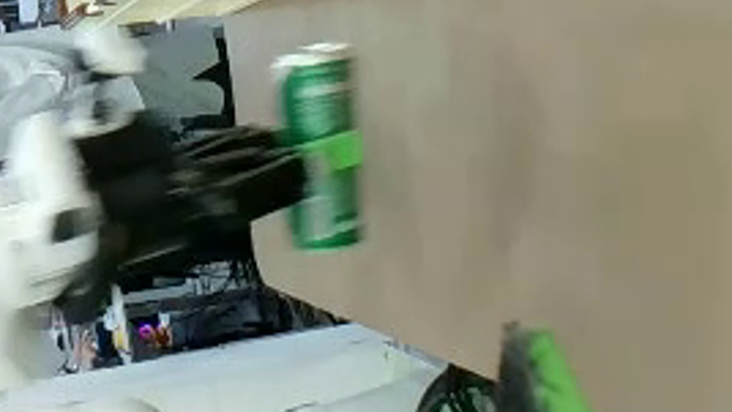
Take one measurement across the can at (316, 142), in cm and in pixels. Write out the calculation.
Physical size ≈ 13.6 cm
Endpoints: (313, 47), (320, 249)
Apparent size = √((320 − 313)² + (249 − 47)²) = 202 px
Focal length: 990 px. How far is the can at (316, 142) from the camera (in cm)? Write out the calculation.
Distance = focal length × physical size ÷ apparent size = 990 × 13.6 ÷ 202 = 66.7 cm
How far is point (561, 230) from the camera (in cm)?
58.9
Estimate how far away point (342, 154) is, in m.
0.652
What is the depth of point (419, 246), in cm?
78.1
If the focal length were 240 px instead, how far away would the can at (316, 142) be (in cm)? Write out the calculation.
Distance = focal length × physical size ÷ apparent size = 240 × 13.6 ÷ 202 = 16.2 cm
